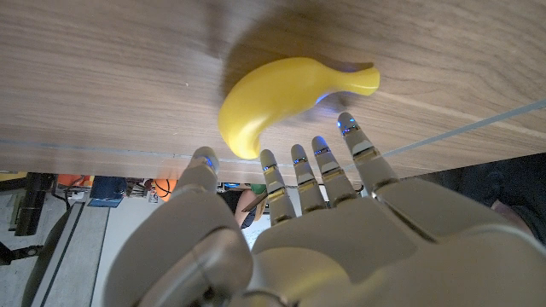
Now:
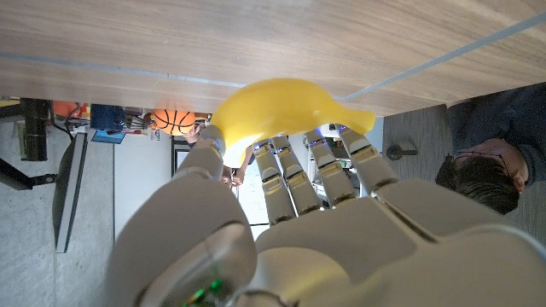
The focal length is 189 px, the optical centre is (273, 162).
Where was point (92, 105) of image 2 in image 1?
[96, 176]
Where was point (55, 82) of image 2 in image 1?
[65, 161]
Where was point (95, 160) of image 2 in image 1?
[86, 226]
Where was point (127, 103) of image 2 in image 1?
[130, 175]
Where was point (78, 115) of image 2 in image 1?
[81, 184]
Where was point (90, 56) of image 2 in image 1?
[104, 143]
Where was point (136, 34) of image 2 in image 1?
[149, 129]
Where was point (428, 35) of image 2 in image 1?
[409, 127]
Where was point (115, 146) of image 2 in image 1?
[111, 210]
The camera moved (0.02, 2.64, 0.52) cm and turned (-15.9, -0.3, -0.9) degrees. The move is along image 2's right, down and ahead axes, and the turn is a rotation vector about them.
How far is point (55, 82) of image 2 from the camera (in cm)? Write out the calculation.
Same point in image 1: (65, 161)
Lens distortion: small, but non-square pixels can throw off triangulation
Depth ≈ 34.5 cm
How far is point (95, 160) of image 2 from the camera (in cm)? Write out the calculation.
Same point in image 1: (86, 226)
Lens distortion: small, but non-square pixels can throw off triangulation
Depth ≈ 166.9 cm
